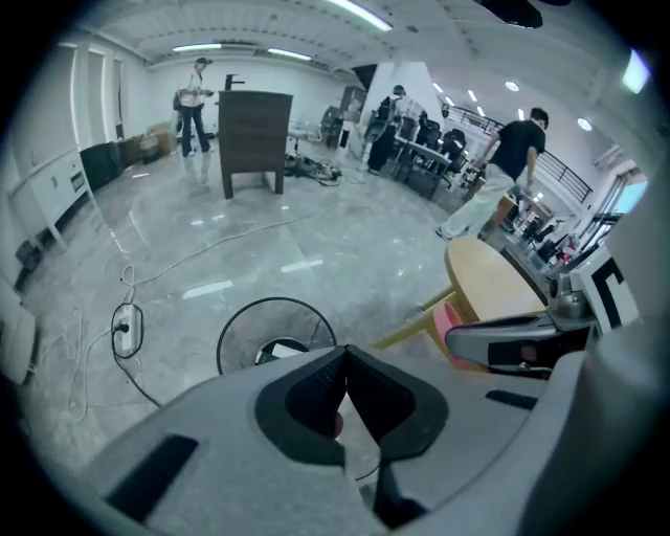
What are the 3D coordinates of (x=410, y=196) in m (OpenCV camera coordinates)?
(1.067, -1.107, 2.205)

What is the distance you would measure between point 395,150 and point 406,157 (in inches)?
15.49

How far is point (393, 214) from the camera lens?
1485 millimetres

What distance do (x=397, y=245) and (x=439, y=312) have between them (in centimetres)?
100.3

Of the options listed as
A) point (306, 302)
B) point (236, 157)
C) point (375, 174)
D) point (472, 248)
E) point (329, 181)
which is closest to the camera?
point (472, 248)

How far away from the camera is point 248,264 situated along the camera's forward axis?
674 mm

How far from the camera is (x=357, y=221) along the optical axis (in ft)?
3.895

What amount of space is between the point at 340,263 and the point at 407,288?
397 mm

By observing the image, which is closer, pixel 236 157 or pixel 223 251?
pixel 223 251

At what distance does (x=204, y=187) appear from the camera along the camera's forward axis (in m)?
1.026

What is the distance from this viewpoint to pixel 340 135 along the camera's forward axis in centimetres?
312.3

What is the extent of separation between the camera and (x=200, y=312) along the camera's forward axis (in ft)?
1.540

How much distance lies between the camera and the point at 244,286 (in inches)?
23.55

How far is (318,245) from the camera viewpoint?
885 mm

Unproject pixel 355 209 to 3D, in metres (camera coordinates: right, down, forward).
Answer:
(0.121, -0.502, 1.313)

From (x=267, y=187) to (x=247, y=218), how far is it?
510 millimetres

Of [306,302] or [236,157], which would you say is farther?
[236,157]

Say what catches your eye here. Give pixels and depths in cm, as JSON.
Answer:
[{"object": "floor", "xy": [263, 242], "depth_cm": 79.0}, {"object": "trash bin", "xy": [236, 336], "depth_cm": 29.1}]
